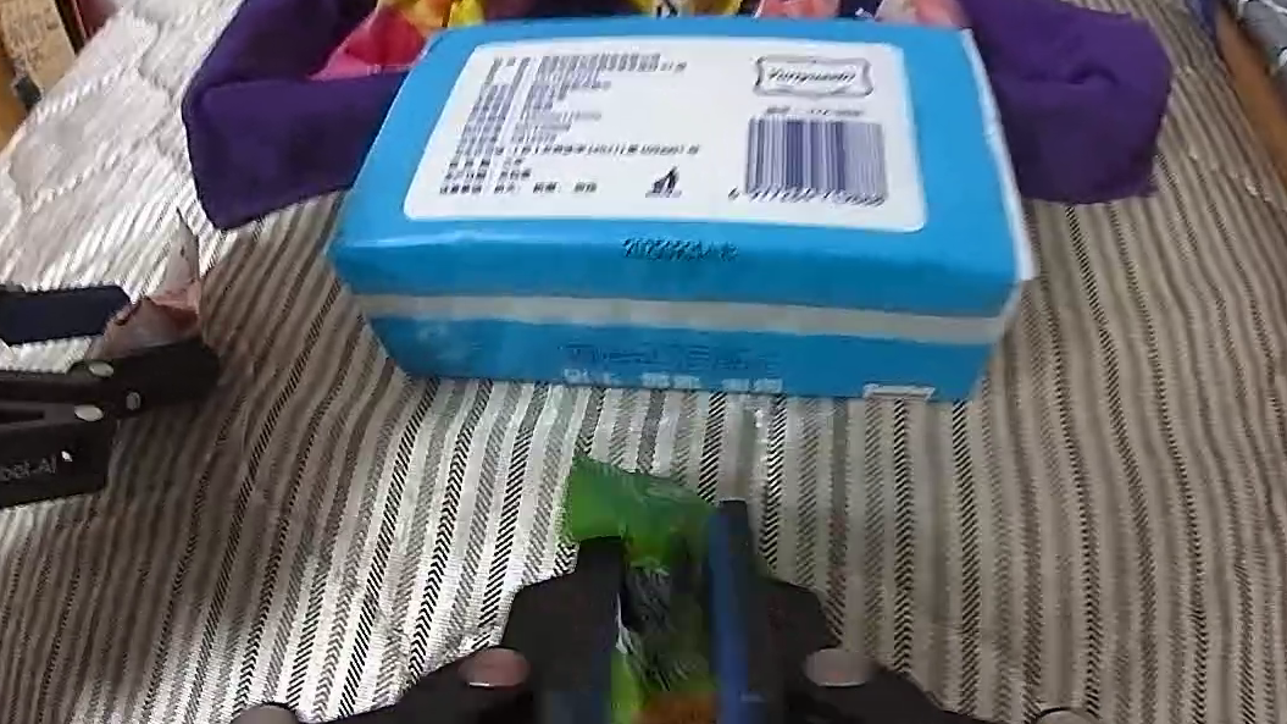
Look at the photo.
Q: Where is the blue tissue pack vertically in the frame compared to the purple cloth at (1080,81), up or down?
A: down
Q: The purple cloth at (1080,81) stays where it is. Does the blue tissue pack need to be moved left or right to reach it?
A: right
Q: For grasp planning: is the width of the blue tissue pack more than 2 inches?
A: Yes
